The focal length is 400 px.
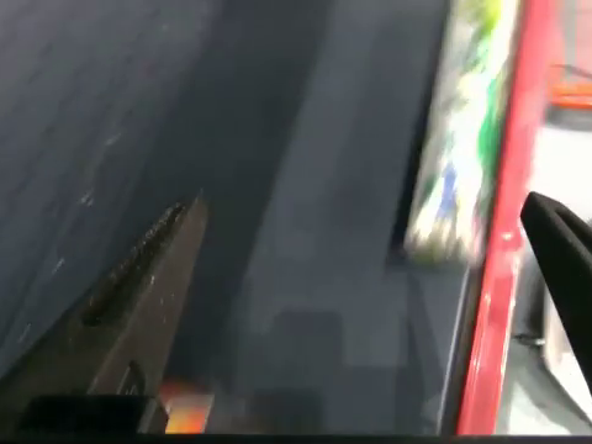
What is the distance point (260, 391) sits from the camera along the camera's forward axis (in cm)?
24.4

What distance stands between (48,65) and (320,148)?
7.33 inches

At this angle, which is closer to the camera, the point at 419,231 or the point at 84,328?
the point at 84,328

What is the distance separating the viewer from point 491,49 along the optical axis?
289 millimetres

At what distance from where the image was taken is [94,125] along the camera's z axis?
0.31 meters

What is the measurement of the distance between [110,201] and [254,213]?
119 millimetres

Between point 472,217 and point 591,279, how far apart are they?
6.66 inches

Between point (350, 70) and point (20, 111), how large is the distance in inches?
9.02

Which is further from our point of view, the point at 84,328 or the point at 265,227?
the point at 265,227

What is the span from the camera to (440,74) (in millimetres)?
296

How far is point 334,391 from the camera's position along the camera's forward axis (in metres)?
0.23

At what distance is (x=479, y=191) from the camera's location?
0.26 m

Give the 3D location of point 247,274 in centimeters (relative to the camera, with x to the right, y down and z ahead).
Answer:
(-3.2, 3.5, 27.6)

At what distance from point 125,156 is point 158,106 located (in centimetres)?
5.4

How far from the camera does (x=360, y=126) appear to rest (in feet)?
0.99

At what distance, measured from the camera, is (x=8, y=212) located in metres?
0.27

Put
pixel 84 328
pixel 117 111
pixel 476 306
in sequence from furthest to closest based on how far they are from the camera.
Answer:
pixel 117 111 → pixel 476 306 → pixel 84 328

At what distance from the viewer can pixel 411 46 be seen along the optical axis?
31.6 cm

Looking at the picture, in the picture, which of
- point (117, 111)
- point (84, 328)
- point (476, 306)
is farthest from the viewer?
point (117, 111)

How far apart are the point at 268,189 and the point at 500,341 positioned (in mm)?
183

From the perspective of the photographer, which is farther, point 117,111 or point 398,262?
point 117,111

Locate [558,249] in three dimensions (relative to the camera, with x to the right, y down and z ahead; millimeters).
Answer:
(70, 7, 102)

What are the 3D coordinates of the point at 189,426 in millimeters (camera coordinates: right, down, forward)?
(-63, 121, 243)
